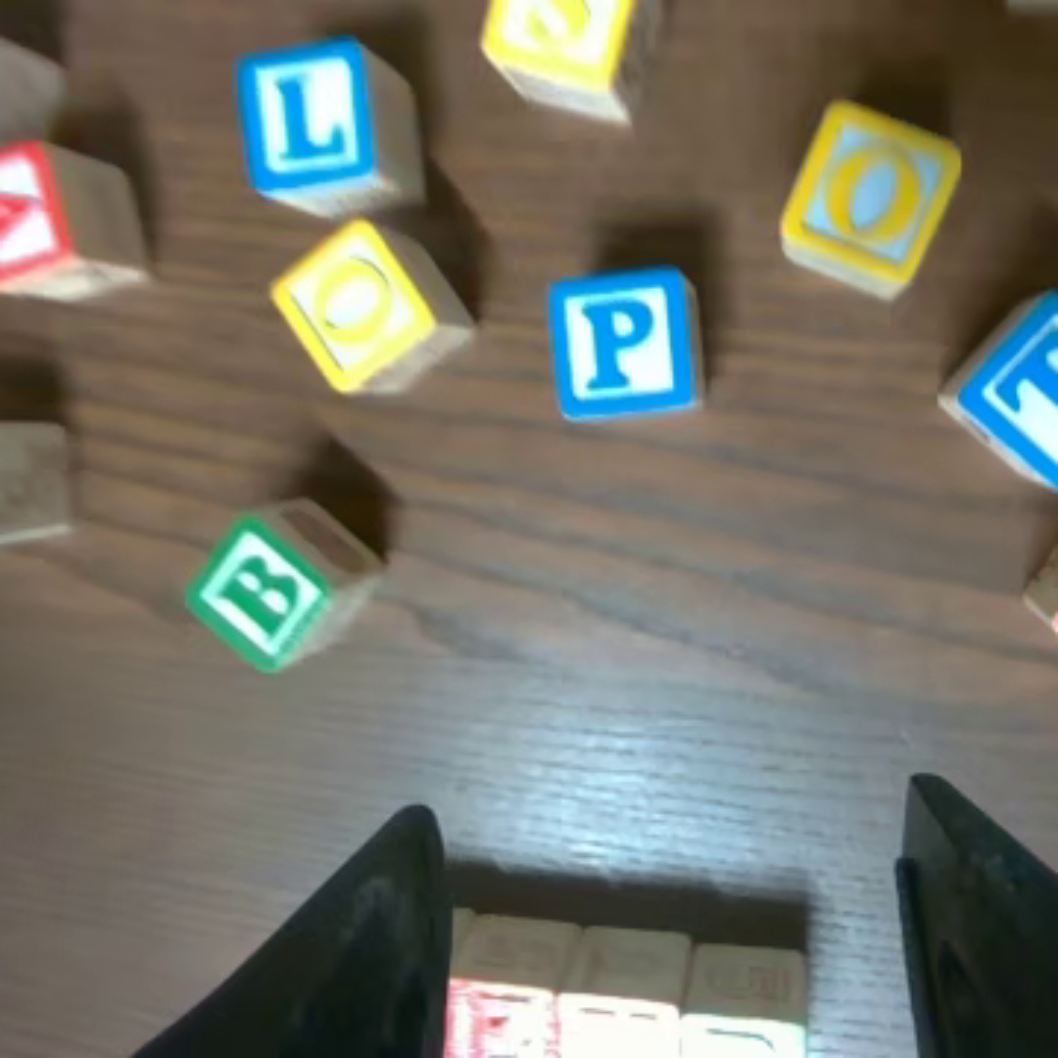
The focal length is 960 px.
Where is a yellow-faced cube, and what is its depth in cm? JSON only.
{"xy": [371, 307], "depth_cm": 21.6}
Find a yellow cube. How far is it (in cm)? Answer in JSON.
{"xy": [568, 45], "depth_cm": 20.2}
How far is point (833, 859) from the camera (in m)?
0.246
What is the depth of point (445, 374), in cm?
24.7
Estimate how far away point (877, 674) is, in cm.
23.9
